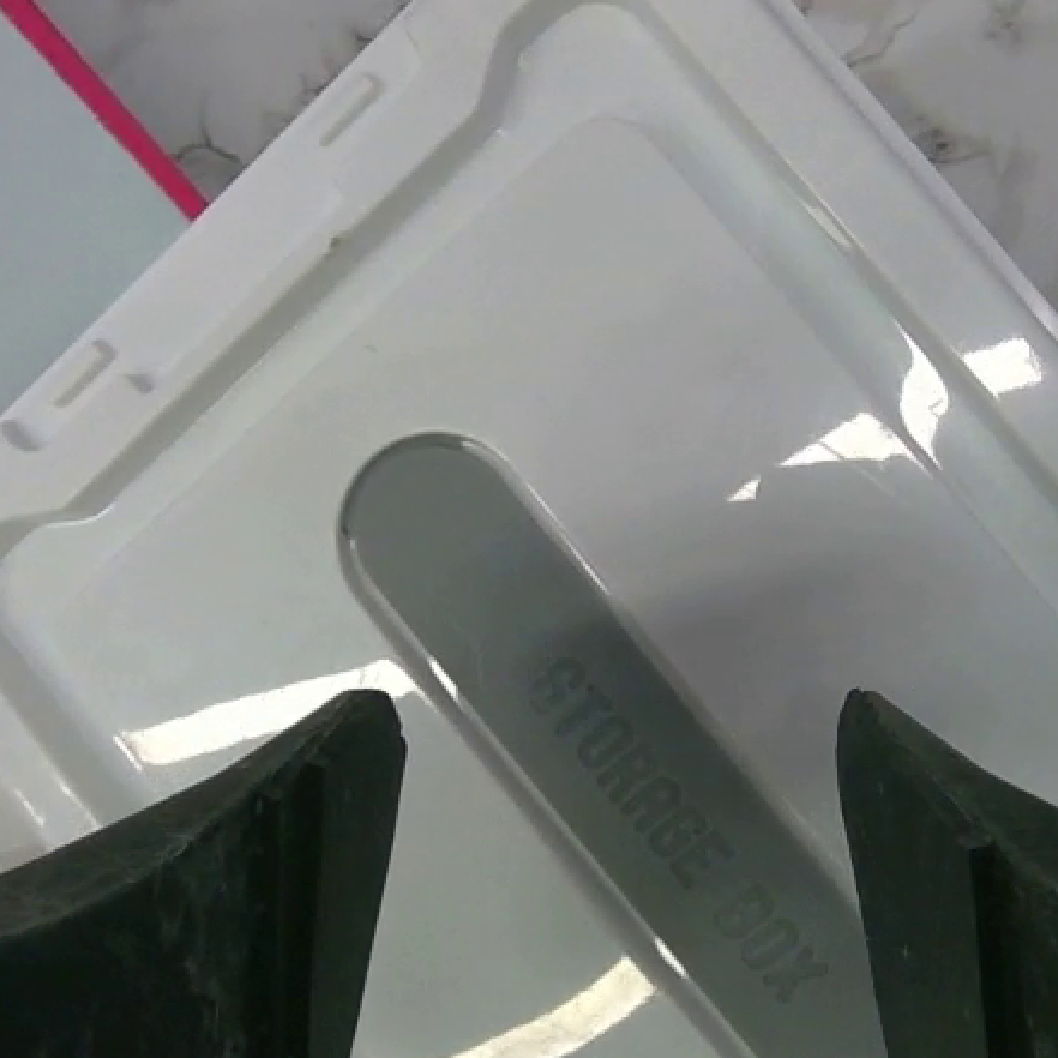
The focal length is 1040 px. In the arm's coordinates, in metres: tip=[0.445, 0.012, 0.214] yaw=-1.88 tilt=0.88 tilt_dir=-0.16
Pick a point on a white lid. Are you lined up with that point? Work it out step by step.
White lid: at (591, 277)
Spot straight below the gripper: (665, 685)
Error right in the image ~ -0.012 m
Error up in the image ~ 0.074 m
Image right, in the arm's axes = (cos(yaw), sin(yaw)) = (cos(-1.88), sin(-1.88)) = (-0.304, -0.953)
Image up, in the arm's axes = (-sin(yaw), cos(yaw)) = (0.953, -0.304)
Move = error right * image right + error up * image up = -0.012 * (-0.304, -0.953) + 0.074 * (0.953, -0.304) = (0.074, -0.011) m
Goal = tip + move = (0.445, 0.012) + (0.074, -0.011) = (0.519, 0.001) m
Distance to move = sqrt(0.074**2 + (-0.011)**2) = 0.075 m
Lined up (within 0.02 m)? 0.075 >= 0.02, so no
